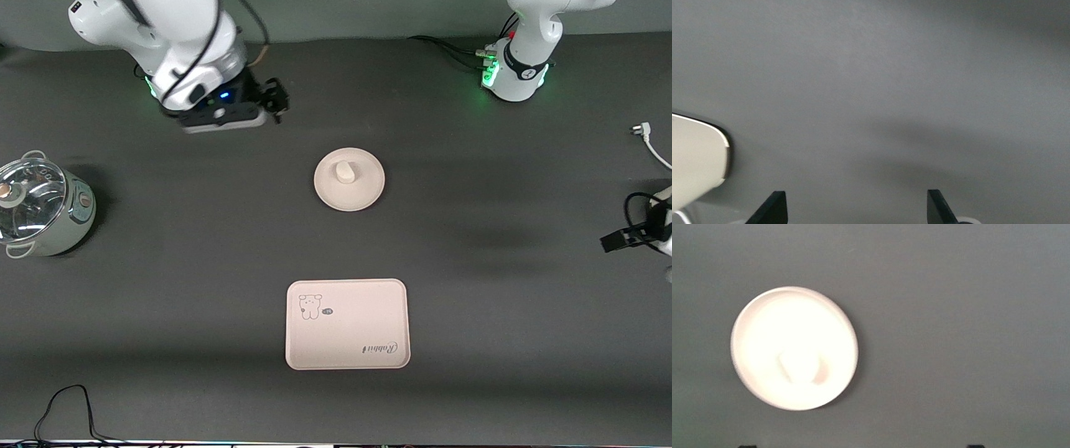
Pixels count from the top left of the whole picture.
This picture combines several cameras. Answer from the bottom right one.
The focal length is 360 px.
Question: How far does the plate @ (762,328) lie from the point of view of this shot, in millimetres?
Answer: 567 millimetres.

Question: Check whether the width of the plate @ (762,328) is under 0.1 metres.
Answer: Nope.

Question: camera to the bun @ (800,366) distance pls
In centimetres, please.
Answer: 57 centimetres.

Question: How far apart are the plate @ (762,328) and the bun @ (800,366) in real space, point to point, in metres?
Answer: 0.09 metres.

